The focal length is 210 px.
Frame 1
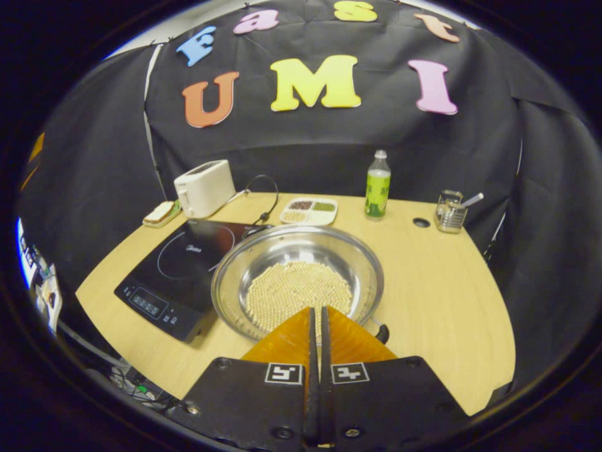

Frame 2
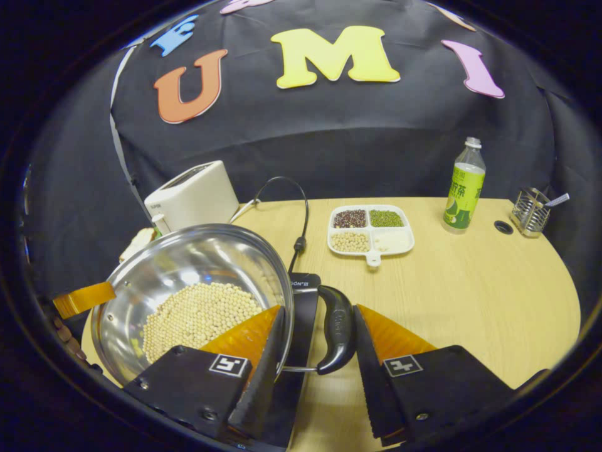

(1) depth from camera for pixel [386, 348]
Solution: 75 millimeters
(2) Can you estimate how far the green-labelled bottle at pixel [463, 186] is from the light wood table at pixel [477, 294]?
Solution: 216 millimeters
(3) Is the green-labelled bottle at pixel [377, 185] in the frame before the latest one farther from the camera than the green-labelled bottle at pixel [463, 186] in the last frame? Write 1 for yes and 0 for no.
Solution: 1
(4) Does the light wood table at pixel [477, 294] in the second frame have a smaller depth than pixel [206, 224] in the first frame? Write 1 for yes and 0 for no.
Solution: 1
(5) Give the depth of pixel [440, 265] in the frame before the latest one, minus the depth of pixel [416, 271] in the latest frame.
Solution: 87 millimeters
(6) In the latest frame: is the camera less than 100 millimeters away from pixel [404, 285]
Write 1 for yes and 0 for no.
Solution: 0
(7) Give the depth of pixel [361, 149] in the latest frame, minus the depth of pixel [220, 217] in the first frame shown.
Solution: -124 millimeters
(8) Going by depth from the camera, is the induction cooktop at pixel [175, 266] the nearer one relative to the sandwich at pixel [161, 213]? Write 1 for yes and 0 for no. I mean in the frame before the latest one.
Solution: 1
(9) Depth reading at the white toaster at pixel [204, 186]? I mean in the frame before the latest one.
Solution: 602 millimeters
